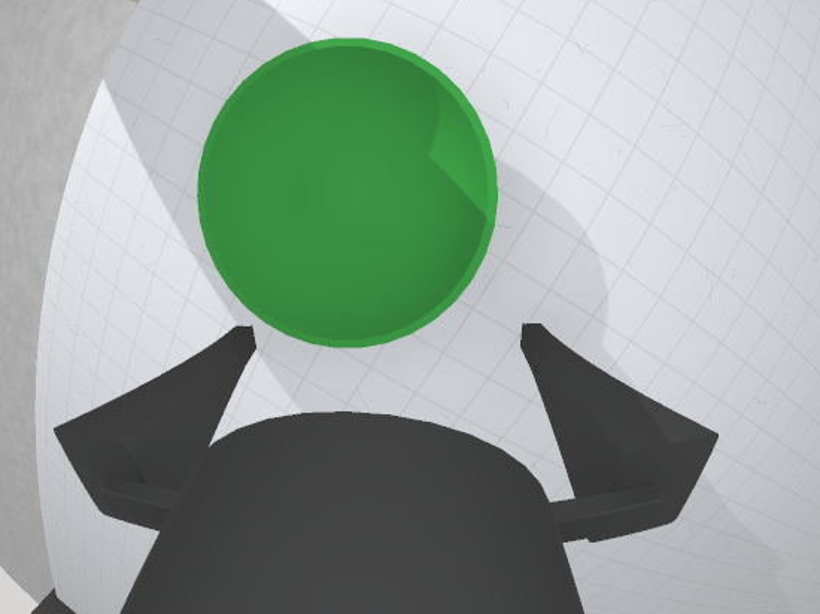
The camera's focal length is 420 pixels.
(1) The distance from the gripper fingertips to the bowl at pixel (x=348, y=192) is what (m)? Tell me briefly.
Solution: 0.057 m.
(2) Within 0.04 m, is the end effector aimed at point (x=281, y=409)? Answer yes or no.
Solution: no
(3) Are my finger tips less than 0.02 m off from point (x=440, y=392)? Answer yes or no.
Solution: no
